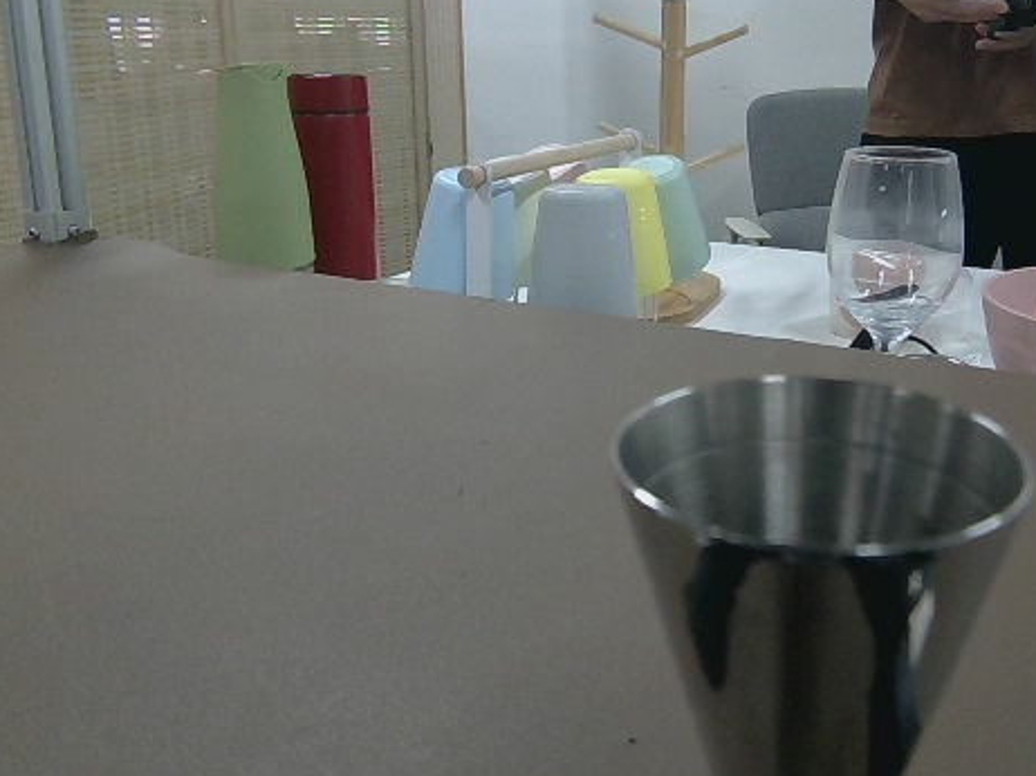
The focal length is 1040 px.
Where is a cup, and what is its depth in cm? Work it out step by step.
Pixel: (584, 272)
Edges: (535, 242), (631, 252)
Apparent span = √((631 - 535)² + (252 - 242)²) = 97 px
Physical span ≈ 6.3 cm
Depth = focal length · physical span / apparent span = 1040 · 6.3 / 97 = 67.5 cm
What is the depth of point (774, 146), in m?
2.198
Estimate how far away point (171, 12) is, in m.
1.456
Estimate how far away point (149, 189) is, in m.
1.454
